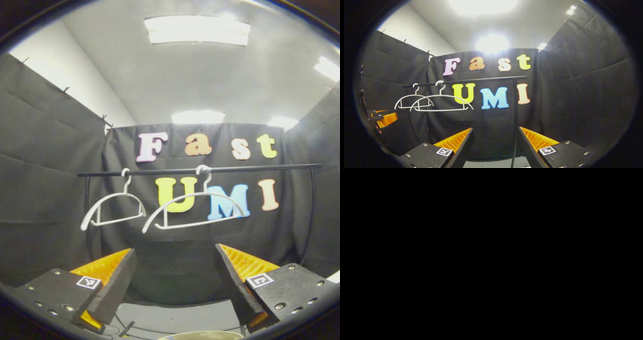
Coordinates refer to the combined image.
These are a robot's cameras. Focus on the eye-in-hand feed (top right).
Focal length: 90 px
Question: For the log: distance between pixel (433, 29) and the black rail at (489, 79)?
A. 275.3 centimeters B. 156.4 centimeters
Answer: A

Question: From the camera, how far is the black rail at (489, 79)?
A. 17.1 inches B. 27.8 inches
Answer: A

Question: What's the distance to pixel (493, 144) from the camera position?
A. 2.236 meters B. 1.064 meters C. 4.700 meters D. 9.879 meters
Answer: B

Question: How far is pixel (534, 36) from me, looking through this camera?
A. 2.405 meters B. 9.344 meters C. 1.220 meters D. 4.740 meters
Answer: A

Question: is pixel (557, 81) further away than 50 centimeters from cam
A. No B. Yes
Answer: B

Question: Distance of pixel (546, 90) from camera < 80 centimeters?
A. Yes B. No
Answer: B

